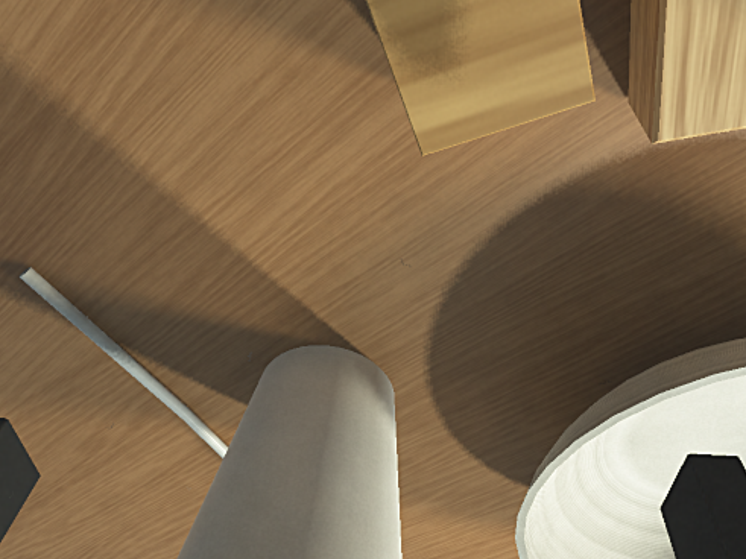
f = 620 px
Would lining up on the block at 720,52 mean heading right? Answer yes or no. yes
Gripper pointing at the block at 480,52 with under 0.9in of offset from its axis? Answer yes or no. no
State the distance between the gripper fingertips and the cup at 289,556. No need to be exact. About 2in straight-line.
Check the distance from my fingertips to the surface at 555,287. No need to be exact. Around 4in, I'd say.
